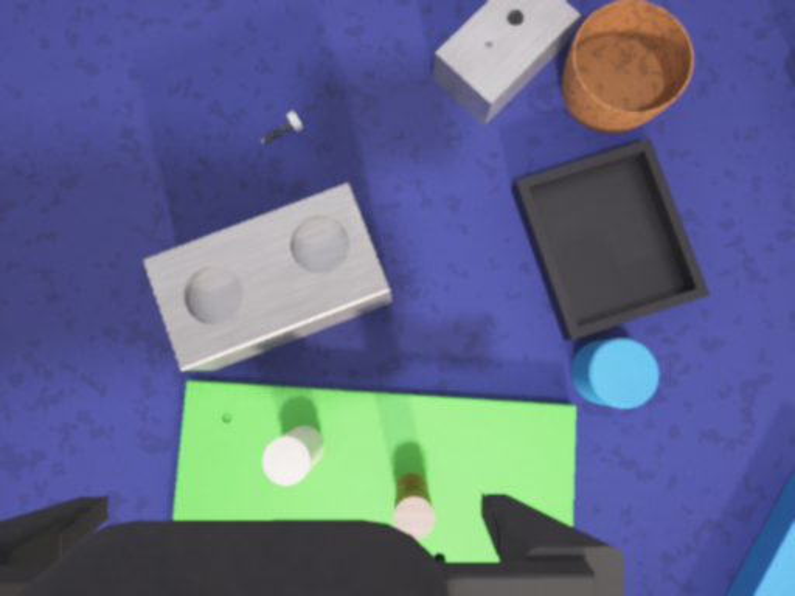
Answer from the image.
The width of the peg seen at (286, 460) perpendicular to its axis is 0.02 metres.
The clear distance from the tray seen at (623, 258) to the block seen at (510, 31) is 0.04 metres.
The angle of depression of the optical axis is 84 deg.
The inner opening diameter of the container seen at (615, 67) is 0.05 metres.
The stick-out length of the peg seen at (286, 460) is 0.04 metres.
